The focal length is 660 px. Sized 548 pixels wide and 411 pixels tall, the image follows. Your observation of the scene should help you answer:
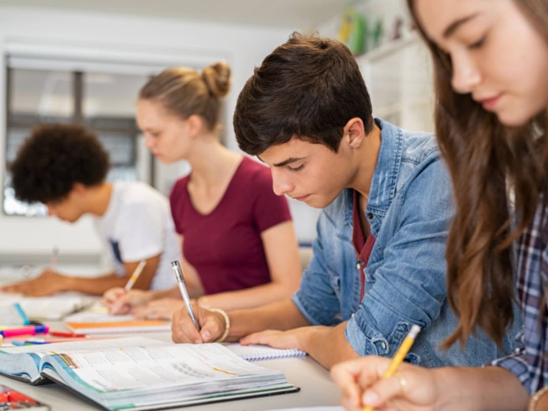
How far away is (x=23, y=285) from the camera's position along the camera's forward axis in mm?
2555

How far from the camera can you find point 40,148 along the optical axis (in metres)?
2.77

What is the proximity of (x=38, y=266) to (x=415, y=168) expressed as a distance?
3751 millimetres

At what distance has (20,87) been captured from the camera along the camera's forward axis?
5.65 m

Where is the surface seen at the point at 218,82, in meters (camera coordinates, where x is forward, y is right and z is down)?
(2.25, -0.19, -0.42)

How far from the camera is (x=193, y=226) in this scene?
7.01ft

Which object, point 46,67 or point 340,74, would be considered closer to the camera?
point 340,74

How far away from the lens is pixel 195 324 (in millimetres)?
1370

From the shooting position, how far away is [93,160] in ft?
9.00

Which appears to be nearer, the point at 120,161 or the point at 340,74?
the point at 340,74

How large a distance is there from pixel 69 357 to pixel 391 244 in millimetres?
570

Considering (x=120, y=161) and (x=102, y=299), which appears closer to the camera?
(x=102, y=299)

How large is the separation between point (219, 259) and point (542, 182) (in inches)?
54.8

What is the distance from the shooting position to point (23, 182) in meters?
2.77

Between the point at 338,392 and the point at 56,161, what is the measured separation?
202 centimetres

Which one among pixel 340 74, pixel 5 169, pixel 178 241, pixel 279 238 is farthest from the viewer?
pixel 5 169

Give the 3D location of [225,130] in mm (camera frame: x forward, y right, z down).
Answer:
(5693, -415, -647)

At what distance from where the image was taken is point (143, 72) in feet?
18.2

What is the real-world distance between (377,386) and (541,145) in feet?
1.18

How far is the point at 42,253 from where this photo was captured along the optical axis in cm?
500

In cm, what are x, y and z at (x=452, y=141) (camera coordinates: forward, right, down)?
(90, 24, -9)

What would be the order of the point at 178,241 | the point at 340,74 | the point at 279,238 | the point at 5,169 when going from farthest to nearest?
the point at 5,169
the point at 178,241
the point at 279,238
the point at 340,74

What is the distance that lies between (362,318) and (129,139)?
490 cm
